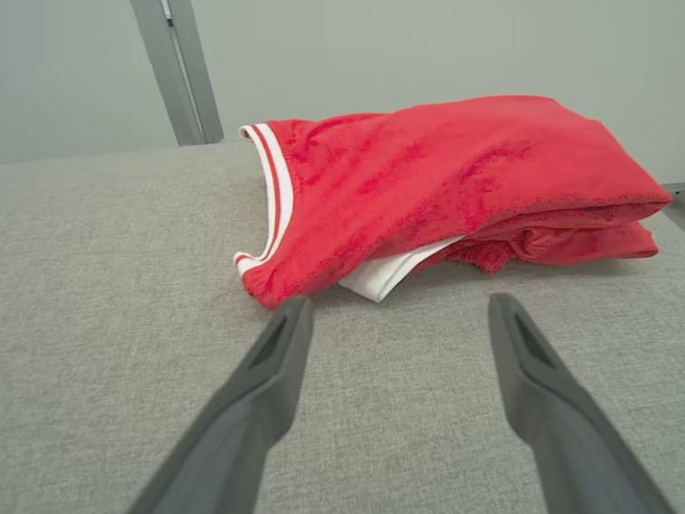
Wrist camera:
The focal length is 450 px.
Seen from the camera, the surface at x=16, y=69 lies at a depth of 625 millimetres.
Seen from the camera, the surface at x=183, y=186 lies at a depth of 349 millimetres.
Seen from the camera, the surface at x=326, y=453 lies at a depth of 182 millimetres.
